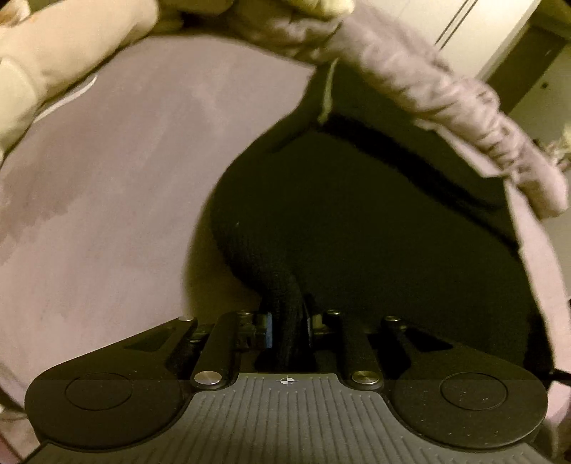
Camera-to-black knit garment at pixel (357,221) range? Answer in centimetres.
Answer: 26.1cm
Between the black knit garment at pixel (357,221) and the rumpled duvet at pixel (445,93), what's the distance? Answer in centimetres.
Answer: 58.1cm
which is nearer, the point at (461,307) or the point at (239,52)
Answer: the point at (461,307)
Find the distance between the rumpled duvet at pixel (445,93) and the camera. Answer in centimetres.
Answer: 54.2cm
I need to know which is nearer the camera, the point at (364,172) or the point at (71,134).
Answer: the point at (71,134)
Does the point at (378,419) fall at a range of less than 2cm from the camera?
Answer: no
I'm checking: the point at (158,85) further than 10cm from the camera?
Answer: yes
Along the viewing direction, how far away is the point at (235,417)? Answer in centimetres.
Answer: 4.7cm
